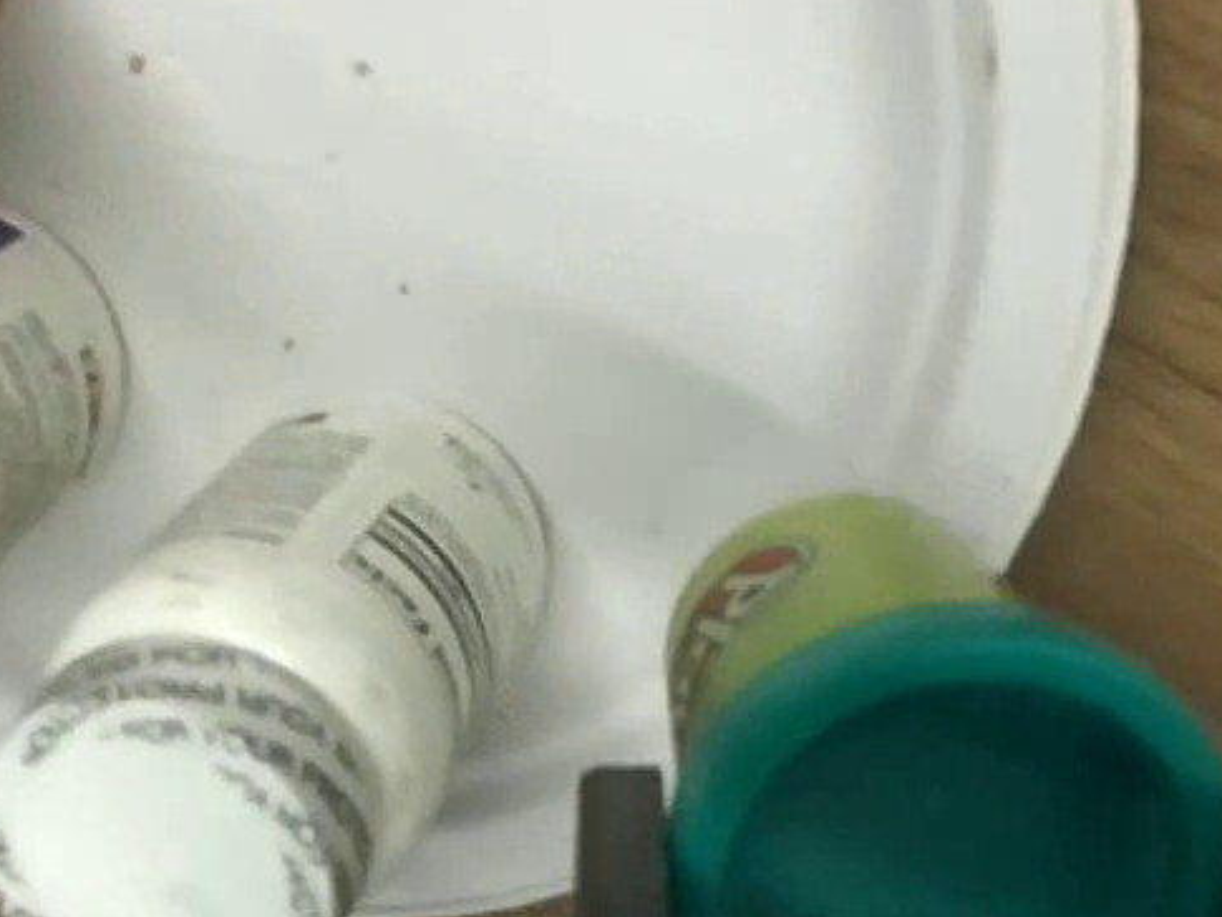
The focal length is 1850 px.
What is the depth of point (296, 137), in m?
0.239
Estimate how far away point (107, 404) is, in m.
0.251
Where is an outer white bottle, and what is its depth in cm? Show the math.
Position in the image: (298, 678)
Endpoints: (119, 577), (428, 828)
Size in pixels = sqrt((428 - 119)^2 + (828 - 577)^2) = 398 px
Real size ≈ 4.3 cm
Depth = focal length * real size / size in pixels = 1850 * 4.3 / 398 = 20.0 cm
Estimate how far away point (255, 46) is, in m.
0.234
